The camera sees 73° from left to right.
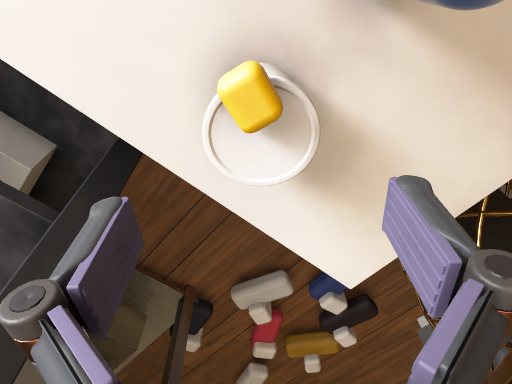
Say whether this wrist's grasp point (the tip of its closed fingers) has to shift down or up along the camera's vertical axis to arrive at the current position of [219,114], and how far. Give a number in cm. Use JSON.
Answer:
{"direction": "up", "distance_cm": 6.7}

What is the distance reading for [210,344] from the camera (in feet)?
6.044

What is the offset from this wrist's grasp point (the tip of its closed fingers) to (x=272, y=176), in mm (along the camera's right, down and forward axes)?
(13, -21, 163)

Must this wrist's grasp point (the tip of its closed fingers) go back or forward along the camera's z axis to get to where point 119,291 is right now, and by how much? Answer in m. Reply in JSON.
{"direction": "back", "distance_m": 0.019}

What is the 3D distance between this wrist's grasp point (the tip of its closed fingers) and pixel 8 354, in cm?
22.1

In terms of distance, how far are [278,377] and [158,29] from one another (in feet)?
6.979

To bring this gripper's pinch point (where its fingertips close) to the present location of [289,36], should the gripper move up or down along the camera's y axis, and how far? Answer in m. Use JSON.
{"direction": "up", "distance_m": 0.146}

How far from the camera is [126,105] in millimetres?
343

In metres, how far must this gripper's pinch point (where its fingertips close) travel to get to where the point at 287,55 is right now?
0.228

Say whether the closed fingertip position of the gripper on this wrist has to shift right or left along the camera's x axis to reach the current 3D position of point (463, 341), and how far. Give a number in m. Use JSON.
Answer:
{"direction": "right", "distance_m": 0.042}

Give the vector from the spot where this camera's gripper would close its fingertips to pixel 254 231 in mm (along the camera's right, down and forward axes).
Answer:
(-8, 154, 1282)

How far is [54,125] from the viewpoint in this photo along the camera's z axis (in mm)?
693

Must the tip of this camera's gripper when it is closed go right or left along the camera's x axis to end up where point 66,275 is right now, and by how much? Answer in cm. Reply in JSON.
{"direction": "left", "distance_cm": 5.6}

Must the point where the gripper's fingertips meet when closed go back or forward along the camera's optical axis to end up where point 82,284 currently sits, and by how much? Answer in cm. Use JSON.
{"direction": "back", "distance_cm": 4.0}

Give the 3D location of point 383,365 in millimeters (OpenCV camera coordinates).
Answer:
(725, 986, 1974)

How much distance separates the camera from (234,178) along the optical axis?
298 millimetres

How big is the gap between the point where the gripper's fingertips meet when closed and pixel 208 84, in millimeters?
230

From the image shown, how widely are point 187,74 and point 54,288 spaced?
0.271m

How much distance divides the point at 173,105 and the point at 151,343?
179.2cm

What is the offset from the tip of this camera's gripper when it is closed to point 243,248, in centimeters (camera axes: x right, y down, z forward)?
(-5.4, 23.1, 133.3)
